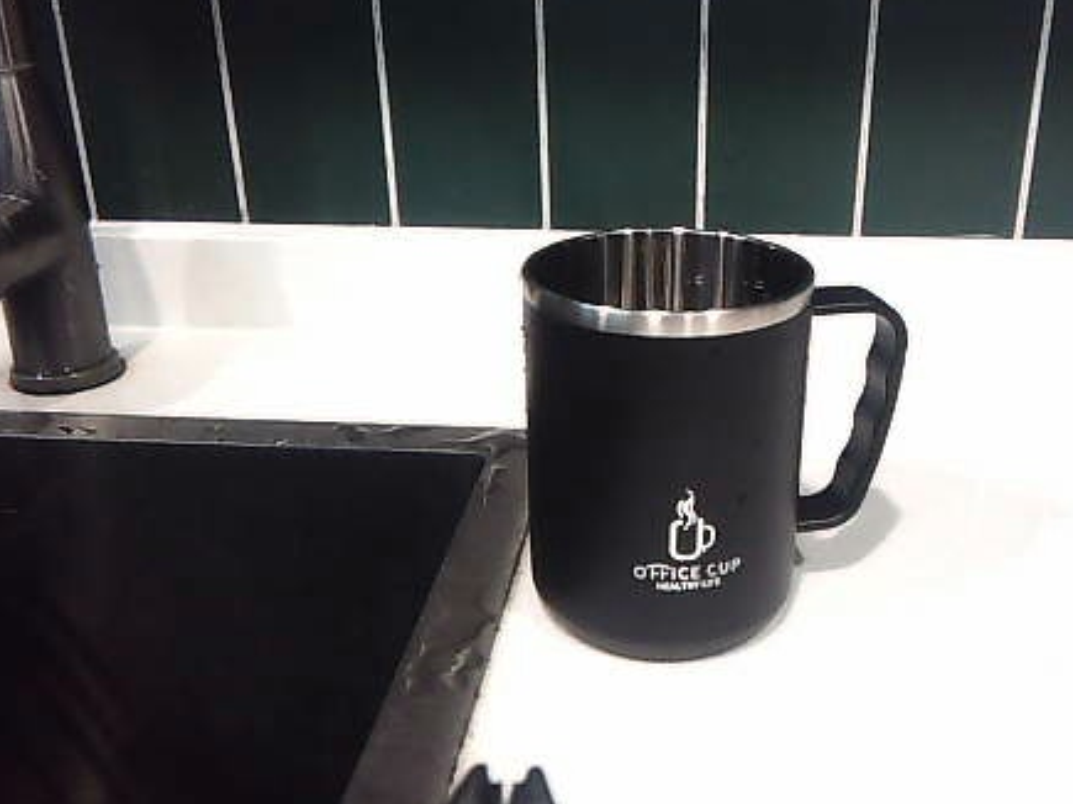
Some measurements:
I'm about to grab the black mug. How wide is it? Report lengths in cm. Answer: 11.4cm
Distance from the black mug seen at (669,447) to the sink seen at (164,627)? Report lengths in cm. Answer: 29.7cm
